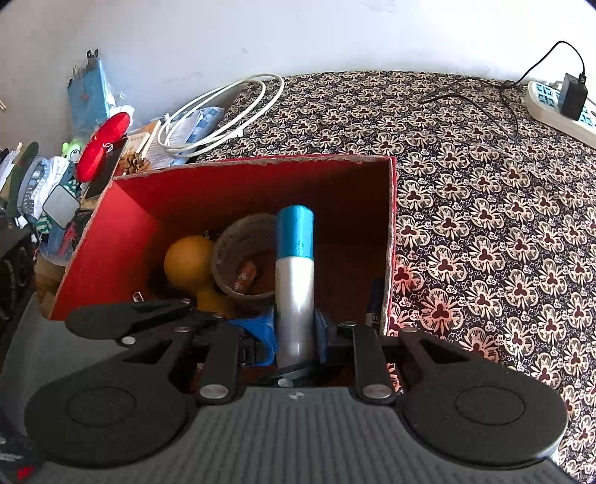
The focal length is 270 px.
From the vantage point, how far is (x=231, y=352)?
2.96 inches

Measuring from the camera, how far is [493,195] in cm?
26.8

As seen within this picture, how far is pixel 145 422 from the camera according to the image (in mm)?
42

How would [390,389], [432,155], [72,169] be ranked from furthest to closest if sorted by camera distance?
1. [72,169]
2. [432,155]
3. [390,389]

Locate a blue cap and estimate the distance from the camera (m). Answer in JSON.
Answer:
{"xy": [295, 232], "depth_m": 0.139}

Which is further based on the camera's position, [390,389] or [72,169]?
[72,169]

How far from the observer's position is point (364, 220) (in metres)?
0.240

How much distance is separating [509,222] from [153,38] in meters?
0.771

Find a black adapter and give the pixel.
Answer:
(574, 97)

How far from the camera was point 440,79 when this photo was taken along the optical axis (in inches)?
15.53

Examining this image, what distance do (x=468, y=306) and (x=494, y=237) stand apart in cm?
8.9

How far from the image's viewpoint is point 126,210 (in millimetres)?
288

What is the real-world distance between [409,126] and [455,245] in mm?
197

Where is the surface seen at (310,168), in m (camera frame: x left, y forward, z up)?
(-0.009, 0.198, 0.054)

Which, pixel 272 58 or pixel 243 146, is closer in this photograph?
pixel 243 146

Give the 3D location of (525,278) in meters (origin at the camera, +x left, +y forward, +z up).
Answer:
(-0.238, 0.215, -0.037)

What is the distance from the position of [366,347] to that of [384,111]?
401mm

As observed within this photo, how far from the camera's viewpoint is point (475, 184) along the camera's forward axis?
0.285 meters

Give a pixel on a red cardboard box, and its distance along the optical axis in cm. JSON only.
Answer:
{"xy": [123, 238], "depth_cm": 28.7}

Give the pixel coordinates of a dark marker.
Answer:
[374,302]

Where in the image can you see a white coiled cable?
[220, 112]

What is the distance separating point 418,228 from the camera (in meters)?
0.279
